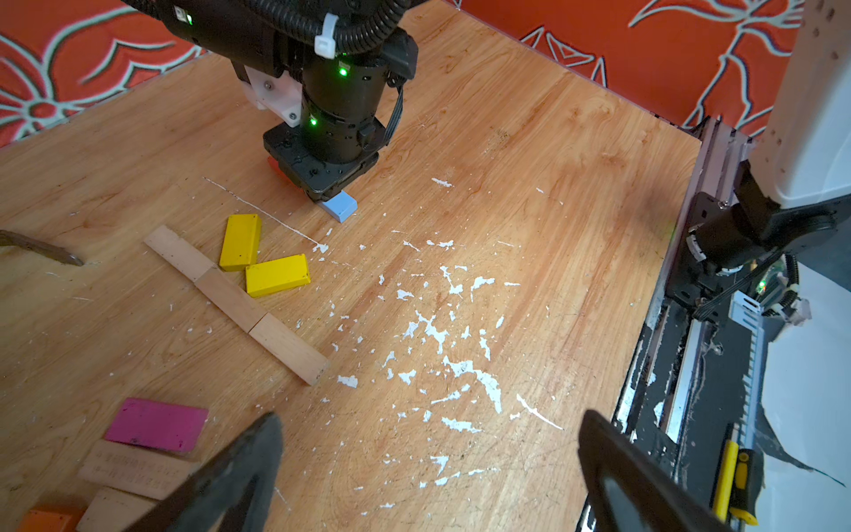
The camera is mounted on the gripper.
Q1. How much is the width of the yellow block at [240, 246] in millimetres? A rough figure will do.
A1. Around 36 mm across.

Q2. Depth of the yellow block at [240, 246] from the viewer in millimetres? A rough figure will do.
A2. Estimated at 315 mm.

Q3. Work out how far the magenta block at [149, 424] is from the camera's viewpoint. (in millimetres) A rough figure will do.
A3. Maybe 238 mm.

